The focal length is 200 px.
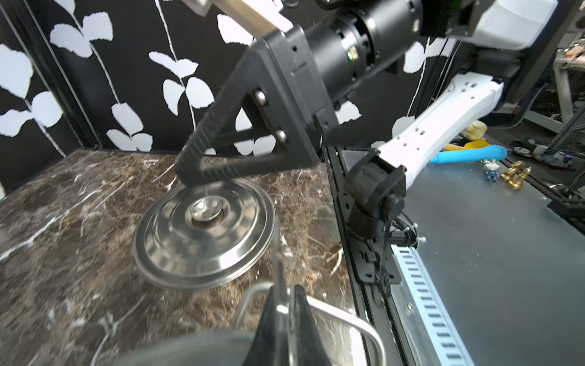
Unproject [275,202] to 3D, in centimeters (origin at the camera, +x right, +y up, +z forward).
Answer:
(-2.6, -5.2, 45.9)

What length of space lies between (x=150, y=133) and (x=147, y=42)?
0.800ft

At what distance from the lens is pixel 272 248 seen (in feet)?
1.21

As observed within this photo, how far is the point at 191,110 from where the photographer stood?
59.7 centimetres

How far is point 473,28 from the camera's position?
0.476ft

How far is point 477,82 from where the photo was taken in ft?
0.97

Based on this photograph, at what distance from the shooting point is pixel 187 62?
1.723ft

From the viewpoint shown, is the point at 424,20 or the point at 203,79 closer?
the point at 424,20

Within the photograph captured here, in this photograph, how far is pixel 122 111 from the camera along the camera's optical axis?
60.3 cm

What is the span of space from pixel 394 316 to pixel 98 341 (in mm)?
392

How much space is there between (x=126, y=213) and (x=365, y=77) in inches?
19.12

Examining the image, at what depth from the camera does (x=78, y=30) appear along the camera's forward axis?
490 mm

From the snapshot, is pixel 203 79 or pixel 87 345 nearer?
pixel 87 345

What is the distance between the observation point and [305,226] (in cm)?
41.1

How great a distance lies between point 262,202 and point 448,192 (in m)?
0.46

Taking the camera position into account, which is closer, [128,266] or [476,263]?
[128,266]

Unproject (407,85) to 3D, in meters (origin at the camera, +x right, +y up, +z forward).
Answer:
(0.329, 0.233, 0.559)
